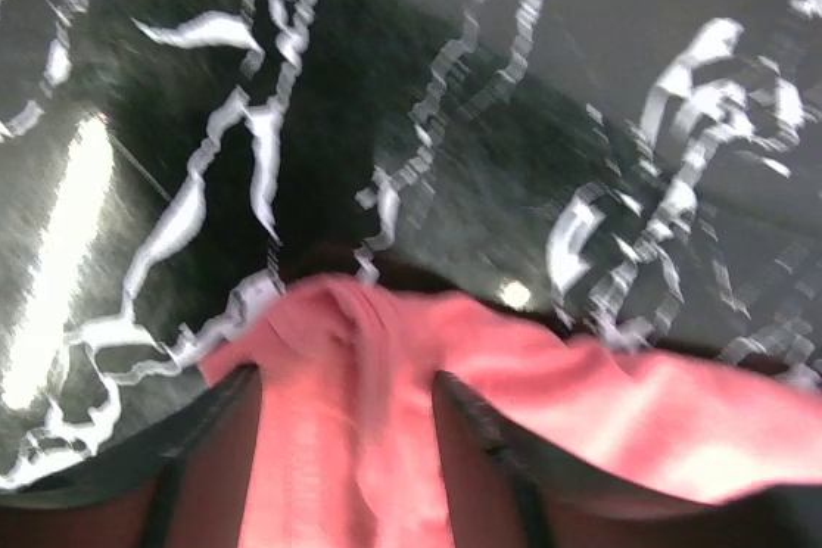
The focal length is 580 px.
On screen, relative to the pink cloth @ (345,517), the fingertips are higher.
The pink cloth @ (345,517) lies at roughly 16.4 cm from the camera.
